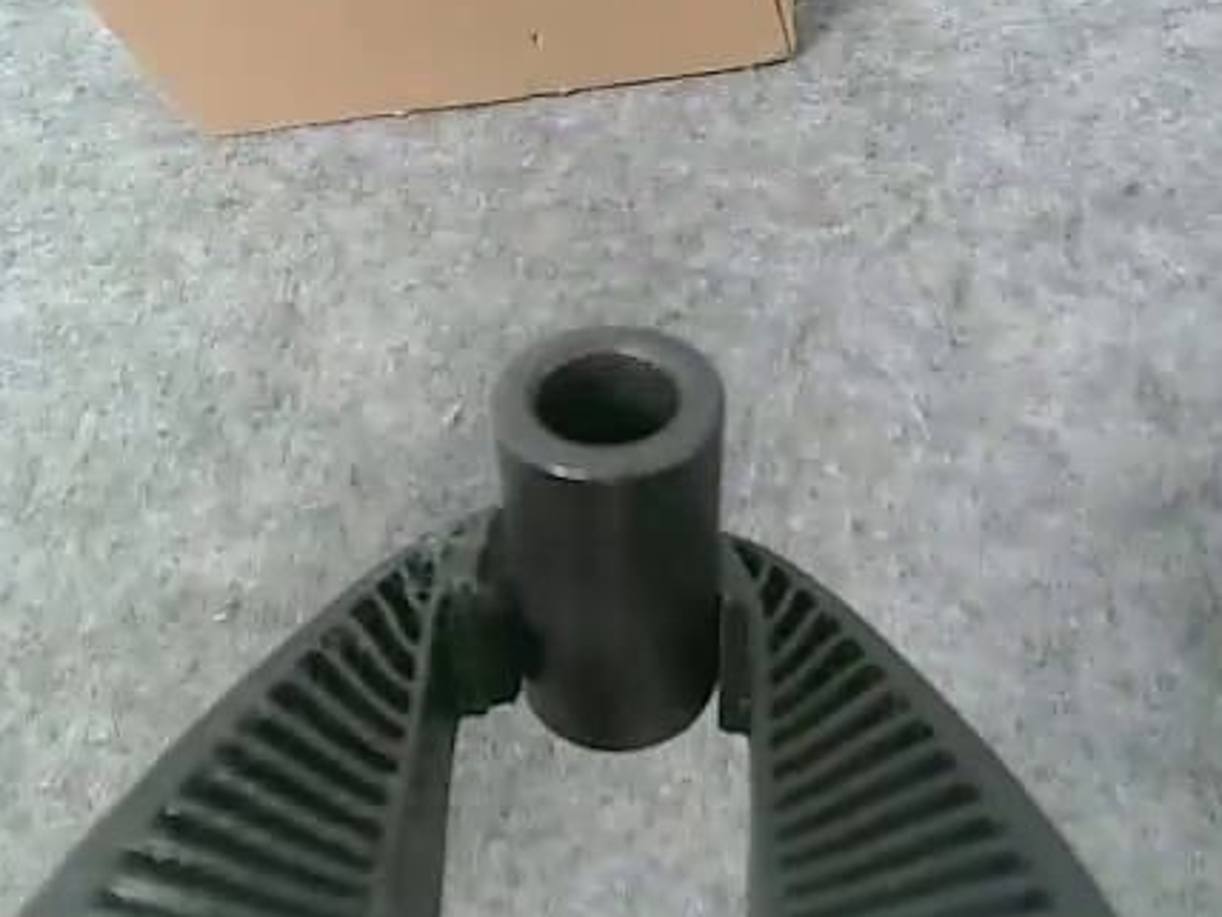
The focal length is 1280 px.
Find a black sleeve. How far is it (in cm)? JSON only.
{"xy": [609, 521], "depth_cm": 11.2}
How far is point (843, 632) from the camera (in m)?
0.114
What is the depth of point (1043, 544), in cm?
27.4
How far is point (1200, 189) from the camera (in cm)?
30.7
